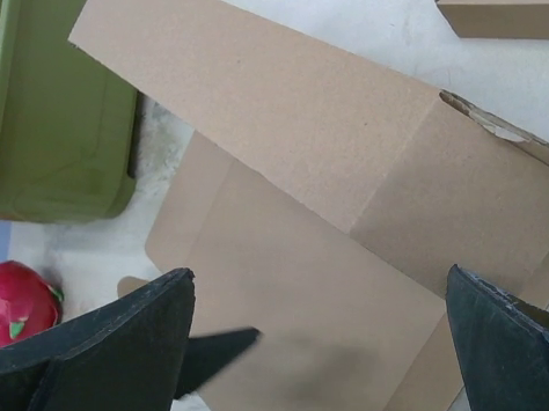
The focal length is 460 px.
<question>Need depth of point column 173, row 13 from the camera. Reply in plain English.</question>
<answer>Estimated at 251mm.</answer>
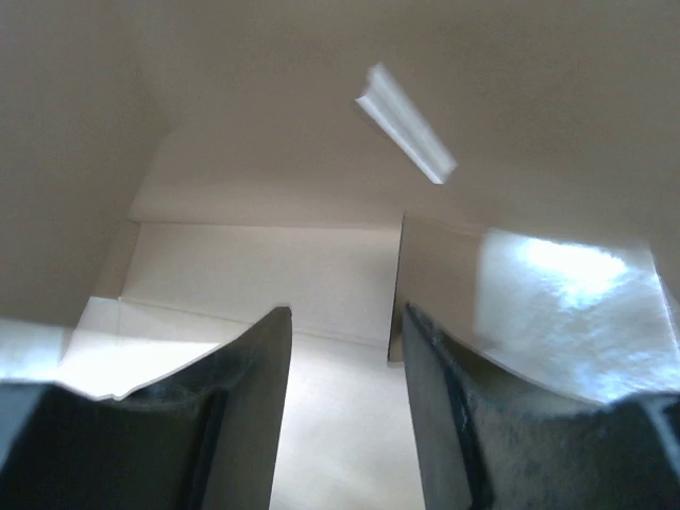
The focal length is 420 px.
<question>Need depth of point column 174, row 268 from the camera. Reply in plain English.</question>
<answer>Estimated at 293mm.</answer>
